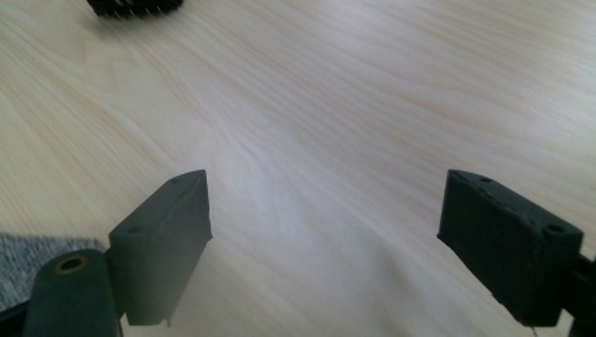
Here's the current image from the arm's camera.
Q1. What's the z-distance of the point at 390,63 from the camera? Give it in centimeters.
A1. Looks like 19.0 centimeters.

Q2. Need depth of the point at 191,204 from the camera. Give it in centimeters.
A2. The depth is 8.6 centimeters.

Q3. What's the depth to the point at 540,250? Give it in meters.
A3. Close to 0.064 meters.

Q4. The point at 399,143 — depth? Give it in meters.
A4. Looks like 0.162 meters.

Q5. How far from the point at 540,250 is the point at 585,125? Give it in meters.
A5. Roughly 0.148 meters.

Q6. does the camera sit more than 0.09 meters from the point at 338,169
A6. yes

